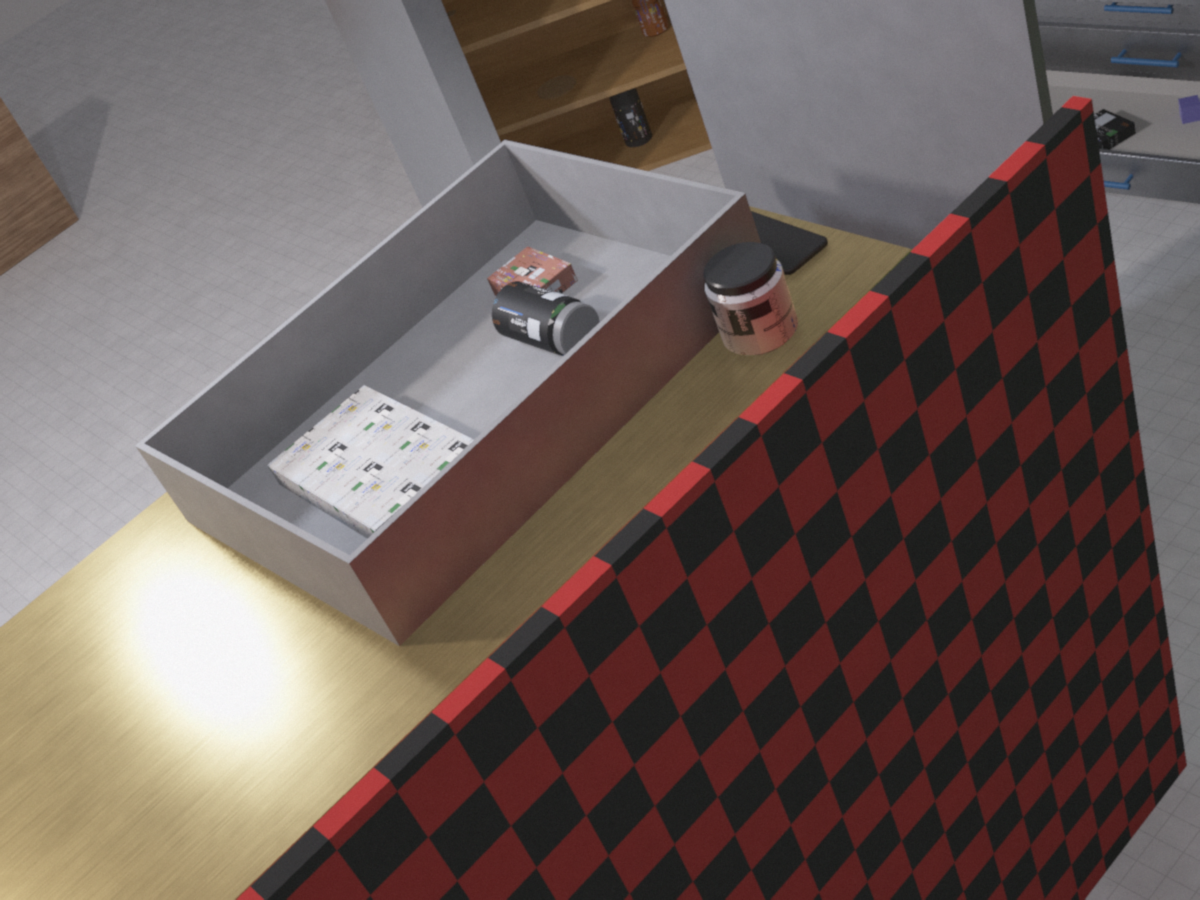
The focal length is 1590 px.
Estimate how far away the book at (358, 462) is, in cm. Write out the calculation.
True size: about 15.3 cm
Opposite edges: (313, 505), (414, 411)
Size in pixels = sqrt((414 - 313)^2 + (505 - 411)^2) = 138 px
Distance = focal length * true size / size in pixels = 1590 * 15.3 / 138 = 176.3 cm
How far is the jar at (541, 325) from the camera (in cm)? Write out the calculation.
True size: about 6.5 cm
Opposite edges: (535, 346), (553, 291)
Size in pixels = sqrt((553 - 535)^2 + (346 - 291)^2) = 58 px
Distance = focal length * true size / size in pixels = 1590 * 6.5 / 58 = 178.2 cm
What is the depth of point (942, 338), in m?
1.396
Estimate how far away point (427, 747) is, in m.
1.120
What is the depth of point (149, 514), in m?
1.847
